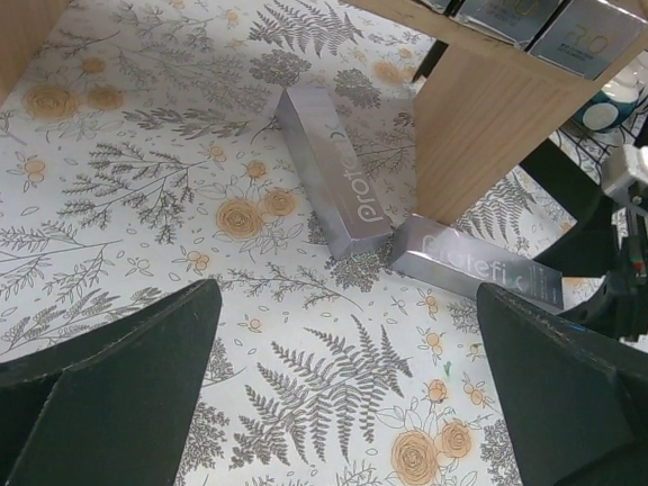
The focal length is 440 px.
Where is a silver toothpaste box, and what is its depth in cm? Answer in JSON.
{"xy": [356, 227], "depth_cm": 37.0}
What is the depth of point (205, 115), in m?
0.41
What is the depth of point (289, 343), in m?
0.34
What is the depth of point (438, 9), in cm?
23.3
